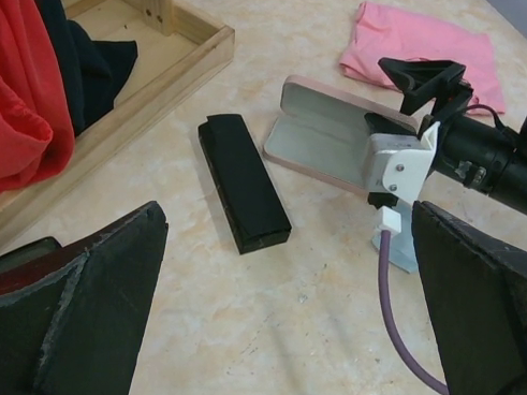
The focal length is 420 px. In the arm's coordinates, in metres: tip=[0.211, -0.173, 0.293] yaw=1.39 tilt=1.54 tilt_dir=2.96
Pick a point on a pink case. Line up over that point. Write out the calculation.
Pink case: pixel (318, 139)
Spot straight below the gripper: (238, 376)
Offset right in the picture: about 0.077 m
Offset up in the picture: about 0.273 m
Picture right, in the arm's axes = (cos(yaw), sin(yaw)) = (cos(1.39), sin(1.39)) = (0.180, 0.984)
Picture up, in the arm's axes = (-sin(yaw), cos(yaw)) = (-0.984, 0.180)
Move = offset right * picture right + offset up * picture up = 0.077 * (0.180, 0.984) + 0.273 * (-0.984, 0.180) = (-0.255, 0.125) m
New position = tip + move = (0.211, -0.173) + (-0.255, 0.125) = (-0.044, -0.048) m
Distance to move = sqrt((-0.255)^2 + 0.125^2) = 0.284 m
Lined up before moving (within 0.02 m)? 0.284 >= 0.02, so no
